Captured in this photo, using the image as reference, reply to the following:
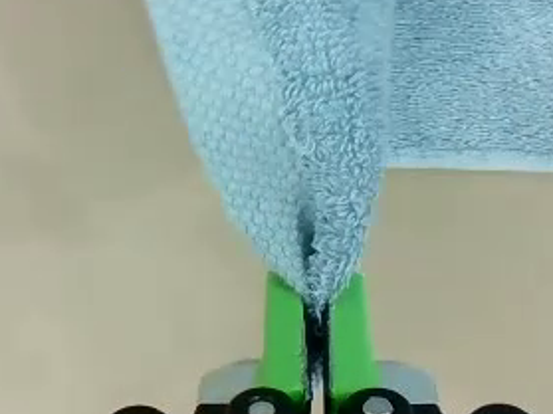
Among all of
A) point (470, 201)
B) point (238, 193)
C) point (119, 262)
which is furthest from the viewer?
point (119, 262)

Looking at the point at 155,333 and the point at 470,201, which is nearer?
the point at 470,201

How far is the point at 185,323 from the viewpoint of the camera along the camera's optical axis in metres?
0.309

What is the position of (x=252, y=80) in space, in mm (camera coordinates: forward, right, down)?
(139, -5, -25)

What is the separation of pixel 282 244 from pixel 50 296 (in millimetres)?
195

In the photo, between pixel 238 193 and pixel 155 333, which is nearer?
pixel 238 193

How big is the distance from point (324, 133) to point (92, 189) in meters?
0.158

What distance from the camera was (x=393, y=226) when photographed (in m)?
0.279

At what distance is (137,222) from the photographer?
0.927ft

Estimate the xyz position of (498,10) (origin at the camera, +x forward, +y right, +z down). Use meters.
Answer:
(0.230, 0.076, -0.066)

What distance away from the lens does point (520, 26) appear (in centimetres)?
23.4

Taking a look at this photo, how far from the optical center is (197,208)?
27.8 centimetres

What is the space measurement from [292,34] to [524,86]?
139 mm

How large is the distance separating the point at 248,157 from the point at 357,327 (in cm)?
3.9

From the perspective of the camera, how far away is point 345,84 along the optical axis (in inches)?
5.49

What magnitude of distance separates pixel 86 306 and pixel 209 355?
2.33 inches

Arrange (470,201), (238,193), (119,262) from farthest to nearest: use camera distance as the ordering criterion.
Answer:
(119,262), (470,201), (238,193)

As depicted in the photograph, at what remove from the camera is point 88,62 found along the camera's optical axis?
247 mm

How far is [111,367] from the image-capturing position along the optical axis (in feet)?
1.072

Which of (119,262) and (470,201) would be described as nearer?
(470,201)

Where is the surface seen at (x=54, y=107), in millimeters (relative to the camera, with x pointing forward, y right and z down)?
(257, -83, -36)

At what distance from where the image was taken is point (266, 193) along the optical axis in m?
0.141
